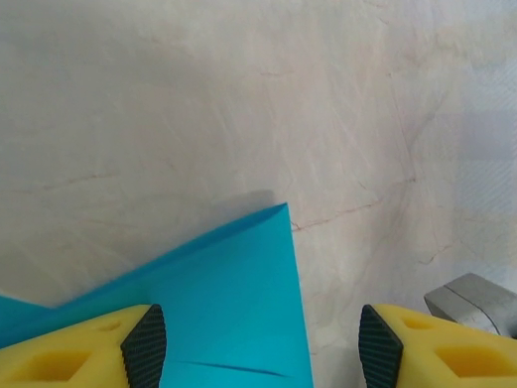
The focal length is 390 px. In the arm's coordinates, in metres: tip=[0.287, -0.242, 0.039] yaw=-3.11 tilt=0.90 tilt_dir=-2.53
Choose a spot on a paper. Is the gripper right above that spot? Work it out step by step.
Paper: pixel (226, 290)
Going straight down, the gripper lands at: (200, 304)
Gap right in the picture: about 0.010 m
Gap up in the picture: about 0.002 m
Picture right, in the arm's axes = (cos(yaw), sin(yaw)) = (cos(-3.11), sin(-3.11)) = (-1.000, -0.032)
Picture up, in the arm's axes = (-sin(yaw), cos(yaw)) = (0.032, -1.000)
Move = gap right * picture right + gap up * picture up = 0.010 * (-1.000, -0.032) + 0.002 * (0.032, -1.000) = (-0.010, -0.002) m
New position = tip + move = (0.287, -0.242) + (-0.010, -0.002) = (0.277, -0.244) m
Distance to move = sqrt((-0.010)^2 + (-0.002)^2) = 0.010 m
Lined up (within 0.02 m)? 0.010 < 0.02, so yes
